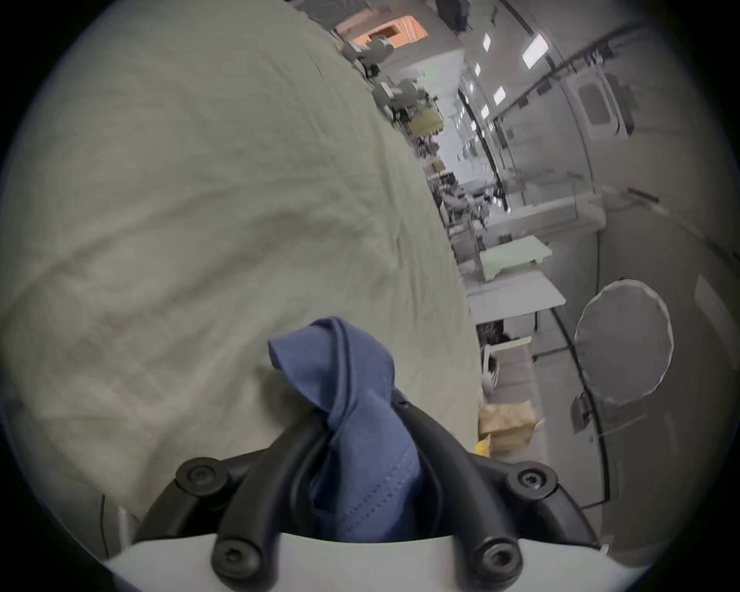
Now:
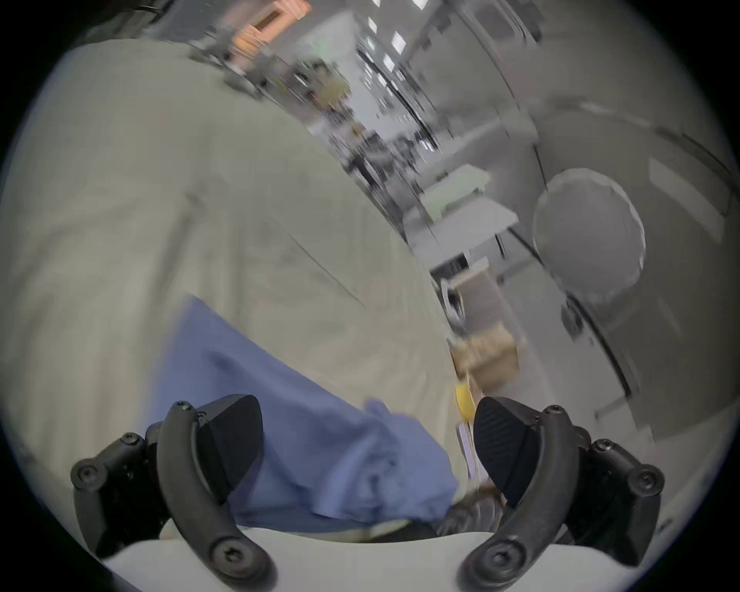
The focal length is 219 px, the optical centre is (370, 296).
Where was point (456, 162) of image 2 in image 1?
[523, 229]
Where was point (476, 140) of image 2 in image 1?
[546, 212]
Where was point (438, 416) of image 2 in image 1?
hidden
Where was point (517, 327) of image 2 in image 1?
[539, 407]
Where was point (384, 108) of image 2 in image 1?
[467, 153]
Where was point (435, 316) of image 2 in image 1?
[474, 375]
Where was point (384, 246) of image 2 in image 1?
[457, 299]
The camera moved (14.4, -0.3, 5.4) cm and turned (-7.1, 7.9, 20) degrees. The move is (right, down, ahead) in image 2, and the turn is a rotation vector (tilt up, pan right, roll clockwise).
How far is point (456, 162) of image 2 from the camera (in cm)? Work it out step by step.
Match in image 1: (523, 229)
Lens distortion: too large to triangulate
Depth ~ 496.7 cm
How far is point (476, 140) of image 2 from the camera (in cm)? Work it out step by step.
Match in image 1: (546, 212)
Lens distortion: too large to triangulate
Depth ~ 451.1 cm
